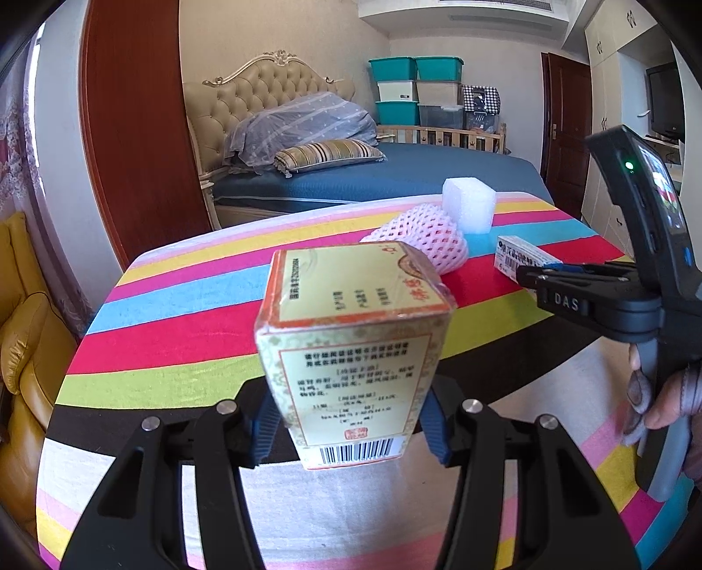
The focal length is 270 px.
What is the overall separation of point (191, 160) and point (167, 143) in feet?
0.287

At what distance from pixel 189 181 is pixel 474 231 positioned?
2.093 feet

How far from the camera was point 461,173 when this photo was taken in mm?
1116

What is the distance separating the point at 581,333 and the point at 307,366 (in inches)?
9.46

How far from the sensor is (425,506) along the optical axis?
0.100 m

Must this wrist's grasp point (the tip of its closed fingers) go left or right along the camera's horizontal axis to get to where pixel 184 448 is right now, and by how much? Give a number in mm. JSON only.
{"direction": "left", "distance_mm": 49}

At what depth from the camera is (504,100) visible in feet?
8.738

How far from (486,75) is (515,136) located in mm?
1004

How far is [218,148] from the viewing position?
1.534 metres

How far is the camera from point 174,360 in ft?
0.621

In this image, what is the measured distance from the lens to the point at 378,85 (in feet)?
9.223

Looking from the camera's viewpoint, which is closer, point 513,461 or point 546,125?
point 513,461

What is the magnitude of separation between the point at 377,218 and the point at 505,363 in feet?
0.888

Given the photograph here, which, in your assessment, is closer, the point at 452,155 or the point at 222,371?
the point at 222,371

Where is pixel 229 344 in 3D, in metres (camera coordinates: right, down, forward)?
(-0.099, 0.046, 0.203)

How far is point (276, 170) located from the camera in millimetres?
1363

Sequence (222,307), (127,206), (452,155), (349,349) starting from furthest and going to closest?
(452,155)
(127,206)
(222,307)
(349,349)

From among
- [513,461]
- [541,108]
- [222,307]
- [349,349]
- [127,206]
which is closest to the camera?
[349,349]

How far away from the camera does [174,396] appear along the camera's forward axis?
0.526 ft

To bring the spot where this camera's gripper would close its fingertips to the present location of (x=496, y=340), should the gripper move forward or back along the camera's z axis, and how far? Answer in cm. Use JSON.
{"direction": "forward", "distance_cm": 5.2}

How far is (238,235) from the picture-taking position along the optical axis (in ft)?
1.238

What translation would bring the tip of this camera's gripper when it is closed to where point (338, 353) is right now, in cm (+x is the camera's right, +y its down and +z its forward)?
(-0.3, -1.9, -6.4)

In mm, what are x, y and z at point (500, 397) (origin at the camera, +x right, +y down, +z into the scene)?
(97, 70, 145)

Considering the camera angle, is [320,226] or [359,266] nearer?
[359,266]

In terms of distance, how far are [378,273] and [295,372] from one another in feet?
0.120

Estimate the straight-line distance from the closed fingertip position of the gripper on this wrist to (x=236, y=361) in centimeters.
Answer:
10.7

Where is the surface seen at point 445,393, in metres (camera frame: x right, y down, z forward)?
(0.032, 0.036, 0.084)
